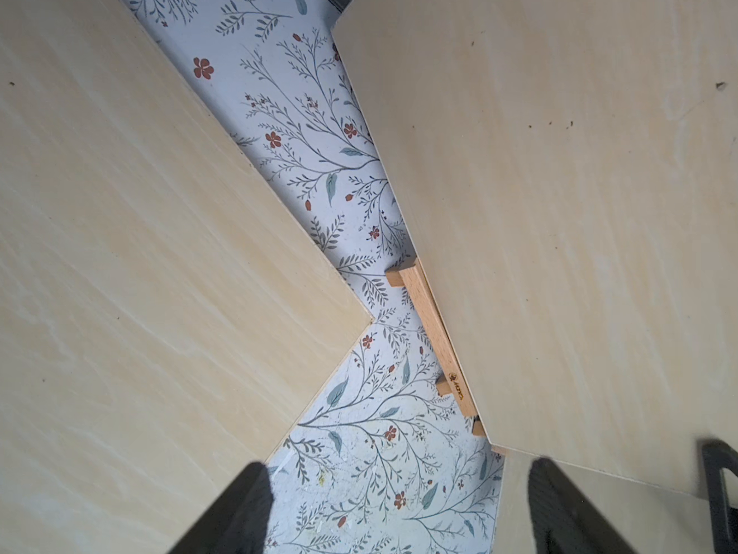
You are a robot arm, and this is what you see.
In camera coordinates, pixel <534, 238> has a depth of 27 centimetres.
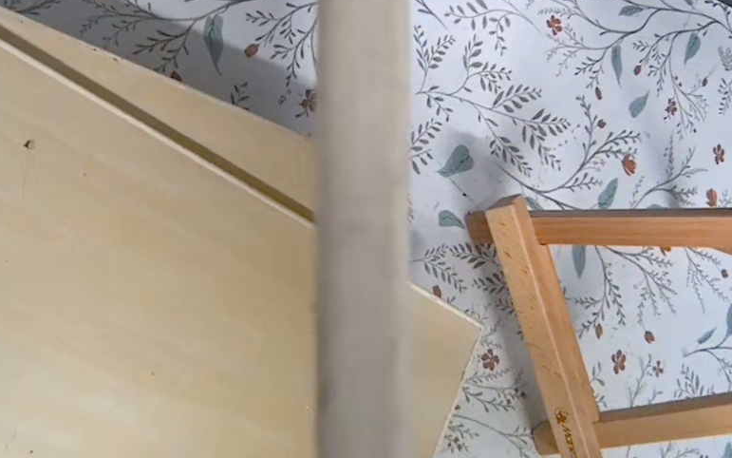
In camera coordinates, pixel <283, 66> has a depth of 39 centimetres.
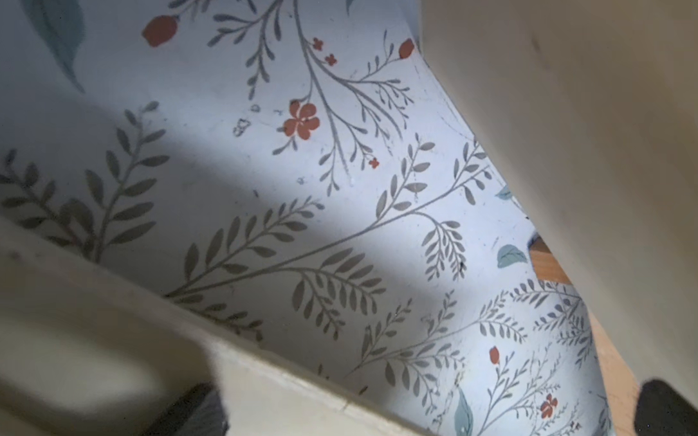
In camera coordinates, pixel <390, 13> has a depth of 16 centimetres.
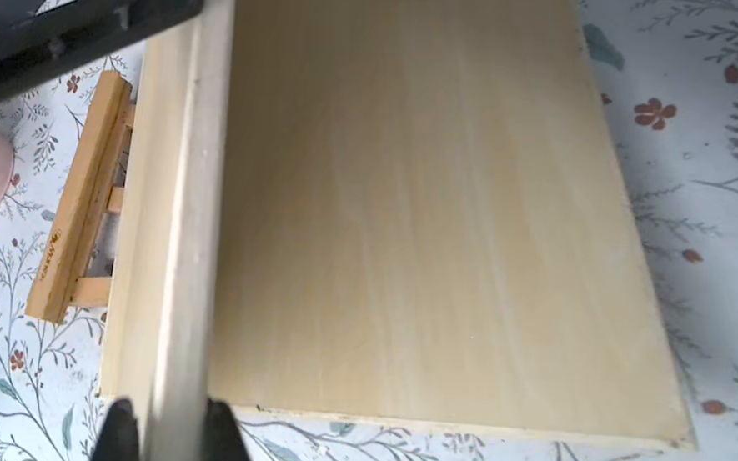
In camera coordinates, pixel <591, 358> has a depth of 29 centimetres.
